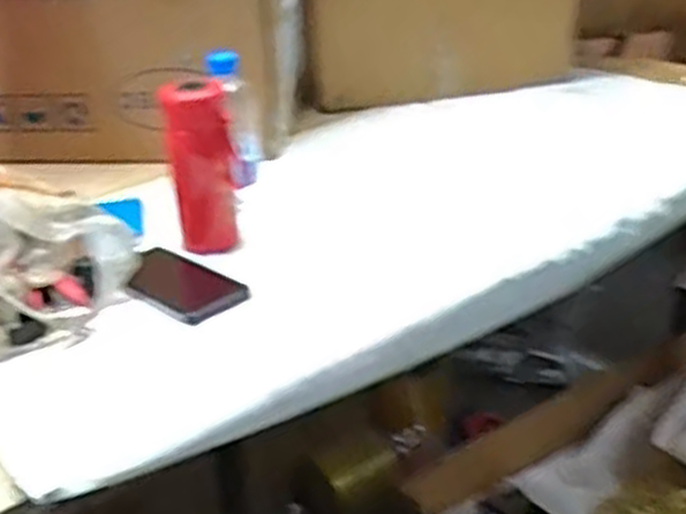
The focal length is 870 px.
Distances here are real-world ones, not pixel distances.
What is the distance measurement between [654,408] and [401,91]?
0.57 m

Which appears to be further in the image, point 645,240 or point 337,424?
point 337,424

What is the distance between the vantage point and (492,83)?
4.527 feet

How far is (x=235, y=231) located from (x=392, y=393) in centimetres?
48.5

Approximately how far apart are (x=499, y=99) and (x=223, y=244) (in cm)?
56.1

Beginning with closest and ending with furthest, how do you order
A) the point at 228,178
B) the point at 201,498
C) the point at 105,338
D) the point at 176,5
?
the point at 105,338
the point at 228,178
the point at 176,5
the point at 201,498

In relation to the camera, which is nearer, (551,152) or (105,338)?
(105,338)

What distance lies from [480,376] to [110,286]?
0.90 metres

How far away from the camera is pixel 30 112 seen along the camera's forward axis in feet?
3.76

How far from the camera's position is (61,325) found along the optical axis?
76.6 cm

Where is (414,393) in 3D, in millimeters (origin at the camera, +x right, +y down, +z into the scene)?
(104, 205, 1334)

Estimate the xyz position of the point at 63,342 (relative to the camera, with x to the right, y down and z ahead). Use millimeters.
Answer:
(-252, 78, 765)

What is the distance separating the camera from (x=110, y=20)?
1085mm

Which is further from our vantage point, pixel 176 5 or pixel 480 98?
pixel 480 98

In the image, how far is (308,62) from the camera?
4.194 ft

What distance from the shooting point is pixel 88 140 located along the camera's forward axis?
116.0cm

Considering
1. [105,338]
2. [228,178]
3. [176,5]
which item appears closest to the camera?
[105,338]

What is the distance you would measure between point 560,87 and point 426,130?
0.23 meters

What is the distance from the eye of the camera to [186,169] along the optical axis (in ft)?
2.98

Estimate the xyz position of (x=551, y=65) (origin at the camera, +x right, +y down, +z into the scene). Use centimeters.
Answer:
(31.3, -29.2, 137.9)

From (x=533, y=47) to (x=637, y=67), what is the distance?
271 millimetres

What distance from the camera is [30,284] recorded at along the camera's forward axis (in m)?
0.81

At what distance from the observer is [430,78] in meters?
1.35
